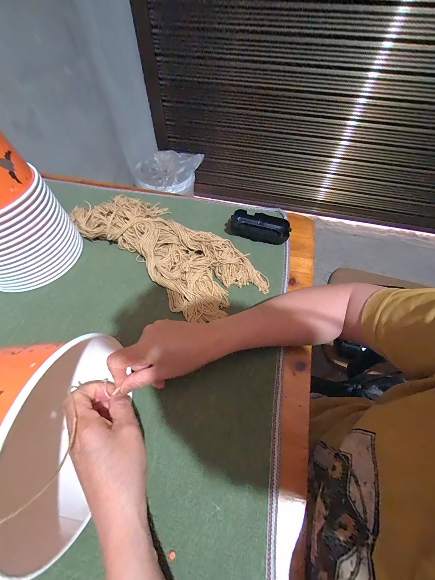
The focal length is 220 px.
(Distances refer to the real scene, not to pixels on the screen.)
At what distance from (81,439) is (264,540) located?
7.89 inches

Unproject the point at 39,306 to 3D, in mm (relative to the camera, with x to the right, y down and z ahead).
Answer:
(-283, 27, 357)

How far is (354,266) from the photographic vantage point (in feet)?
4.394

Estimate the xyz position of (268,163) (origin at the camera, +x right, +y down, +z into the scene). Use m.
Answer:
(0.313, -0.765, 1.363)

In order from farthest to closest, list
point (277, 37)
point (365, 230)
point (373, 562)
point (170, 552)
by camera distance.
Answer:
1. point (365, 230)
2. point (277, 37)
3. point (170, 552)
4. point (373, 562)

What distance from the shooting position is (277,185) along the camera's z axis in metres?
1.468

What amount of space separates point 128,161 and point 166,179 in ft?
0.856

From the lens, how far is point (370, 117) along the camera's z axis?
273mm

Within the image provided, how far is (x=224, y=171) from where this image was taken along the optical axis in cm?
148.3

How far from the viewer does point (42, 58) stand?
69.2 cm

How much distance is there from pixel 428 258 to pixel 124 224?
1.612m

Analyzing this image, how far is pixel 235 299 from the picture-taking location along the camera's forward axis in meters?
0.366

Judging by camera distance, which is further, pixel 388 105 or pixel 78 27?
pixel 78 27

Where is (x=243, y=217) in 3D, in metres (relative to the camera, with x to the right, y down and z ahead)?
(0.052, -0.143, 0.446)

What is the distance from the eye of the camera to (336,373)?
22.77 inches

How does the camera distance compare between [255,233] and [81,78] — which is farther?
[81,78]

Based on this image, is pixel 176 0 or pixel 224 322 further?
pixel 176 0

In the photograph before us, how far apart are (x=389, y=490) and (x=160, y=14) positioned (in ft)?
5.487

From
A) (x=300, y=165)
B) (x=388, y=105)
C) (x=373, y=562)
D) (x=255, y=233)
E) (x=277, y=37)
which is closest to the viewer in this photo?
(x=373, y=562)

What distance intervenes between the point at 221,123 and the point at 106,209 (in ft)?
3.948

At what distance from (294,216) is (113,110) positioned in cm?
105.7

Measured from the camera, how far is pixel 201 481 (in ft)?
0.795

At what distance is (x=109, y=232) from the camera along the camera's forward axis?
398mm
